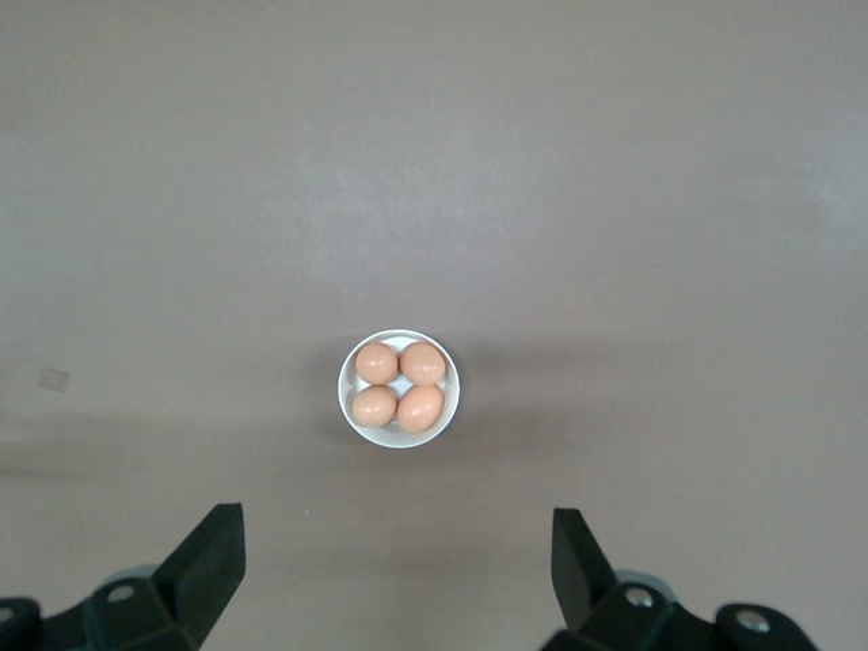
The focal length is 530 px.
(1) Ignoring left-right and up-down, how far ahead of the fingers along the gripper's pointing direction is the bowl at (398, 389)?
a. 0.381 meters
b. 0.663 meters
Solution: a.
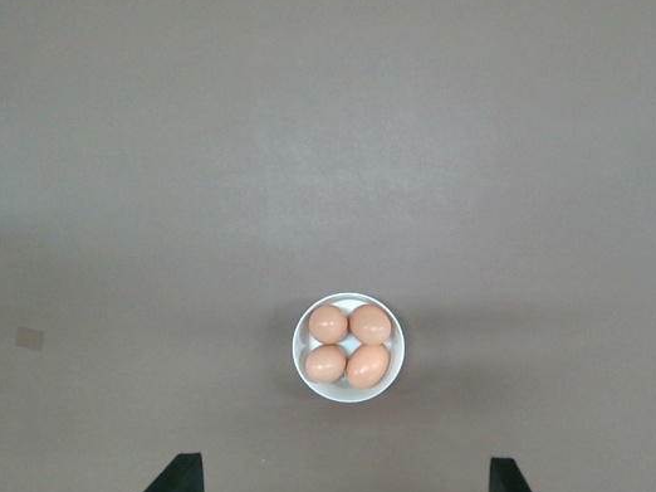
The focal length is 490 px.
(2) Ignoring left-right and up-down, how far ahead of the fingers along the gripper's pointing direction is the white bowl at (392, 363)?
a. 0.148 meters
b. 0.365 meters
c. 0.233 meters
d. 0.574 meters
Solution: b.
